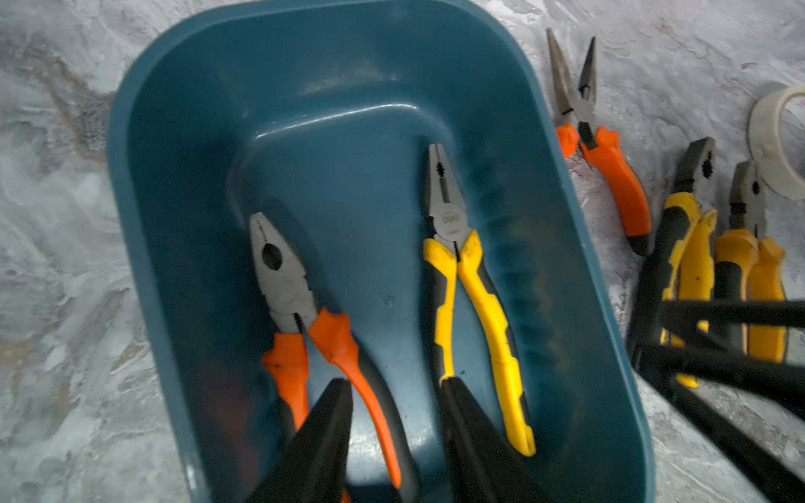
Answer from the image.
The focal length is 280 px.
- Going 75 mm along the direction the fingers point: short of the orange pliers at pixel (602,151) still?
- Yes
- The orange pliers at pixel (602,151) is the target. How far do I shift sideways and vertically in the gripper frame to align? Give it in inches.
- Move 5.6 in to the right and 2.0 in up.
